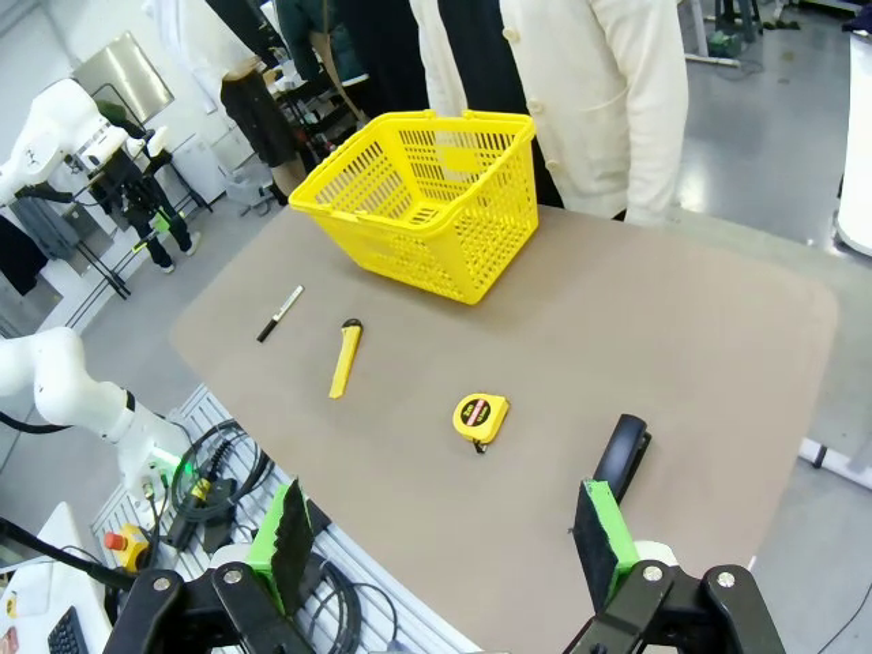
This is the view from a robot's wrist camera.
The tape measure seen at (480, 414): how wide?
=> 61 millimeters
